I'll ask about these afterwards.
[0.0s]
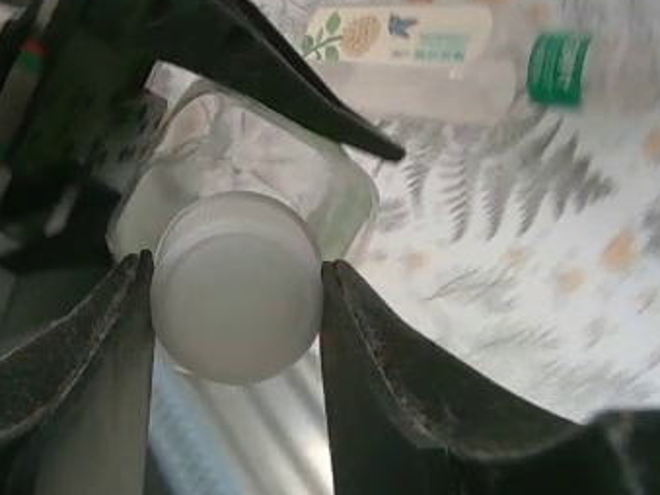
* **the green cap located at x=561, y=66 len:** 3.7 cm
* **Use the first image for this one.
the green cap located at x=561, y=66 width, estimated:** 2.6 cm
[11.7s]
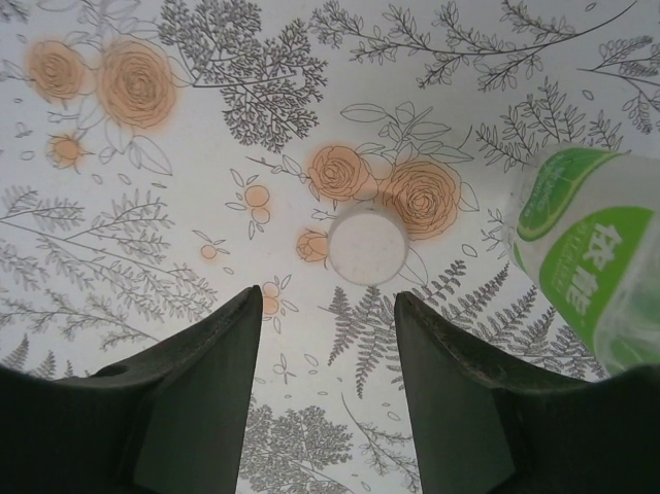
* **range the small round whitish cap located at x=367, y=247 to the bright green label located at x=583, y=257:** 9.6 cm
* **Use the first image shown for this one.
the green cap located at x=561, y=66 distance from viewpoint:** 38.4 cm
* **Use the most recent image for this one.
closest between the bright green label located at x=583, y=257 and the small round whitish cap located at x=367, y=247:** the bright green label
